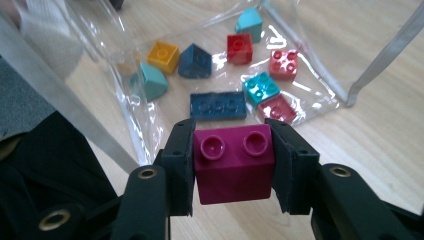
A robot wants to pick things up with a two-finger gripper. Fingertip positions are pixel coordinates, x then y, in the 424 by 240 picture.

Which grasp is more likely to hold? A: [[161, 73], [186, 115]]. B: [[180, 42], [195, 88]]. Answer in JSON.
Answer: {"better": "B", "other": "finger_hits_object"}

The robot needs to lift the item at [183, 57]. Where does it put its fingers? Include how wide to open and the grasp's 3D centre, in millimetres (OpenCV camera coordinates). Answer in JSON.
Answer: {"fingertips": [[143, 102], [182, 50]], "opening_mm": 90, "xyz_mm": [-60, -57, 276]}

